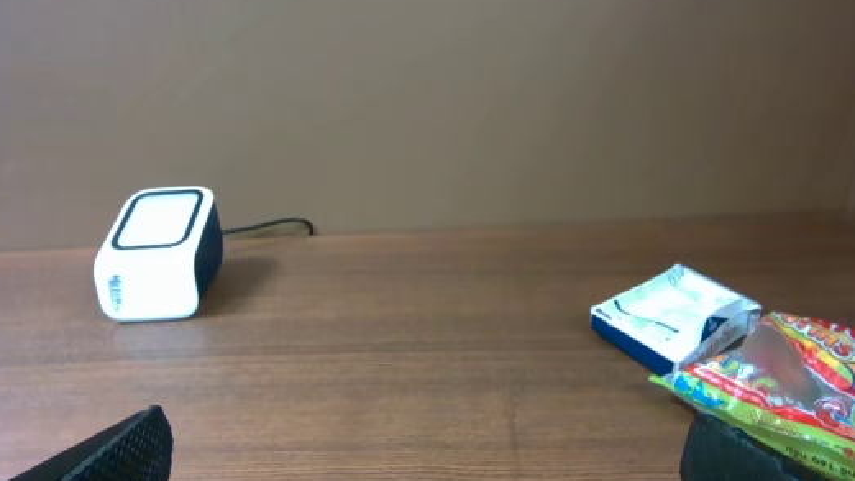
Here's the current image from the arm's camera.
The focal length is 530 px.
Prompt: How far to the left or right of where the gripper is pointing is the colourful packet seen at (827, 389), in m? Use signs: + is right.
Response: 0.261

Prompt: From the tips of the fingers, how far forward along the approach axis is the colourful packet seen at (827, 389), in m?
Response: 0.204

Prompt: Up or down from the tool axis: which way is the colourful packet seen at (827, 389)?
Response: down

